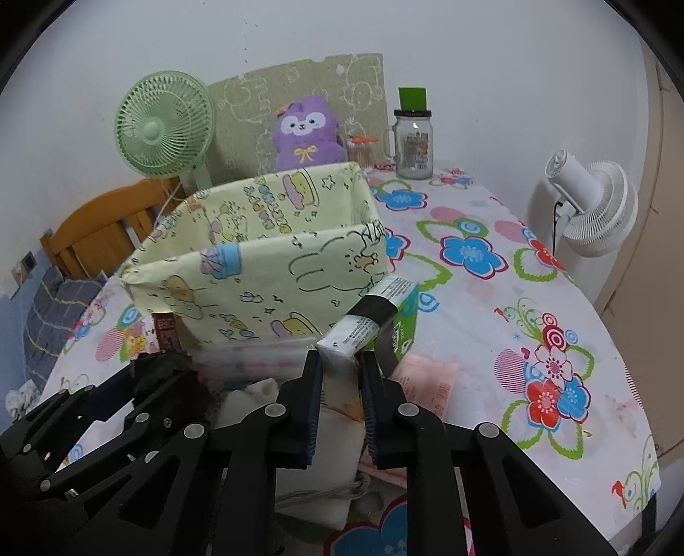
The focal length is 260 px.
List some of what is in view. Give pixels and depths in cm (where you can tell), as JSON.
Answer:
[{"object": "pale yellow cartoon-print box", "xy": [256, 274], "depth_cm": 15.3}, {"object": "white-wrapped tissue pack", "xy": [368, 317], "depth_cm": 12.3}, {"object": "white fan", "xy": [594, 205]}, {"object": "clear striped package", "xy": [256, 361]}]

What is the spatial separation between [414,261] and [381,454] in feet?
0.76

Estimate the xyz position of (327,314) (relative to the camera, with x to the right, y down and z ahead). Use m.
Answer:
(-0.009, 0.015, 0.181)

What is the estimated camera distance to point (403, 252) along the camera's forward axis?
28.2 cm

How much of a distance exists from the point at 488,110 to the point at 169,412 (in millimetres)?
764

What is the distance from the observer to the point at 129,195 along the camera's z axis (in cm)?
55.1

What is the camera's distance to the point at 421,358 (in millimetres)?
184

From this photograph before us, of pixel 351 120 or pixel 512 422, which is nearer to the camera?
pixel 512 422

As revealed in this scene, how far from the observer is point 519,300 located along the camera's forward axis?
21.0 cm

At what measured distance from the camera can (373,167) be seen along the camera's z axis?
0.53 metres

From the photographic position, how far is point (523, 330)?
18.5cm

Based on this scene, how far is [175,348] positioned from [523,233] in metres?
0.41

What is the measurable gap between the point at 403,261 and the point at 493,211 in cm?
20.6

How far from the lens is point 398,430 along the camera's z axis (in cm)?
7.1

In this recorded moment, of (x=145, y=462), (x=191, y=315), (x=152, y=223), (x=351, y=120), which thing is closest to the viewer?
(x=145, y=462)

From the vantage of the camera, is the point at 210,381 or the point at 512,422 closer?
the point at 512,422

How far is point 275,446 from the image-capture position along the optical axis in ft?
0.21

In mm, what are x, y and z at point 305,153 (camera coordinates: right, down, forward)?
(-66, -264, 446)
